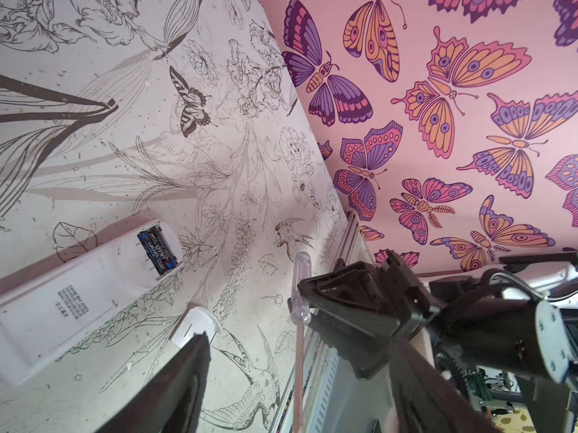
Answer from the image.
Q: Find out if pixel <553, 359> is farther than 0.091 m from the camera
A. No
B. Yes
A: B.
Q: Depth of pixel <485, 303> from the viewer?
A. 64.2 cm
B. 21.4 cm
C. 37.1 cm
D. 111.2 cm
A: B.
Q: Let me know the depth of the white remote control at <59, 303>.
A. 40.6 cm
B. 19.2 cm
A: B.
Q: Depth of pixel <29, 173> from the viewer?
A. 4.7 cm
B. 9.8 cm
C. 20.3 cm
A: C.
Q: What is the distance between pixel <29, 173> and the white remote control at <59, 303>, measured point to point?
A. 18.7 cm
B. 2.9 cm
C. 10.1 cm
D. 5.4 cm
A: C.
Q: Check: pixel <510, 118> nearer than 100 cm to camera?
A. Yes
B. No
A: A.
